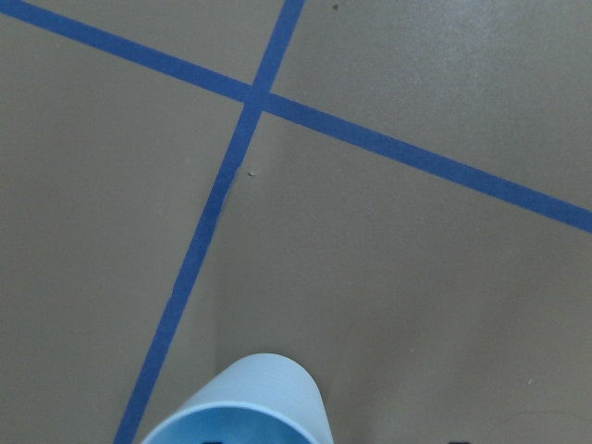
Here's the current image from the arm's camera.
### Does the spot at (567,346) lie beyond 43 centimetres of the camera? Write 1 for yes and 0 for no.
0

